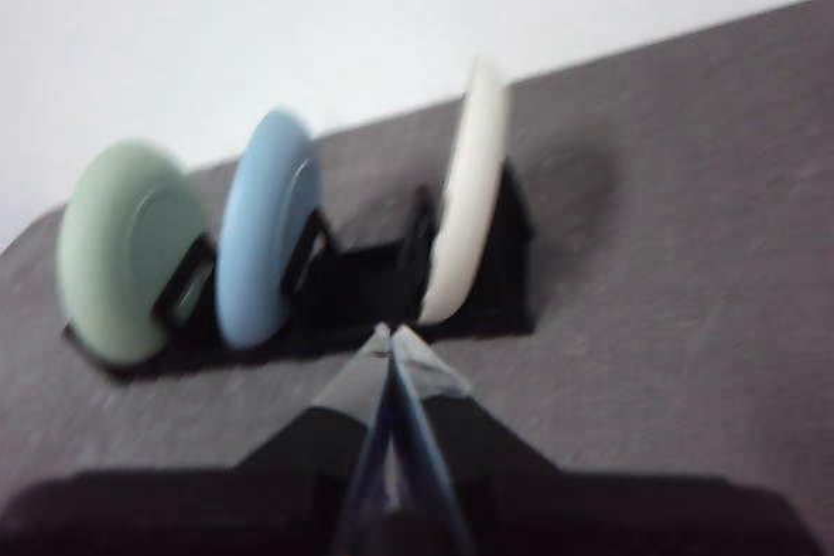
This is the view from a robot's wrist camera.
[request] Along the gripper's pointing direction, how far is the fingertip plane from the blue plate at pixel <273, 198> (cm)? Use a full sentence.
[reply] The forward distance from the fingertips along the tool axis to the blue plate at pixel <273, 198> is 30.9 centimetres.
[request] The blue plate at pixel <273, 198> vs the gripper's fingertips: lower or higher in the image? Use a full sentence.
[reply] The blue plate at pixel <273, 198> is higher in the image.
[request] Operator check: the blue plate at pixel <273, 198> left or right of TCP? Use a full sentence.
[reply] Horizontally, the blue plate at pixel <273, 198> is offset from the gripper to the left.
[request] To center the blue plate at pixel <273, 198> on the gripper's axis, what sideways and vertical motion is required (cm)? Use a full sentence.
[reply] The in-plane displacement from the gripper axis to the blue plate at pixel <273, 198> amounts to 8.3 centimetres left and 7.3 centimetres down.
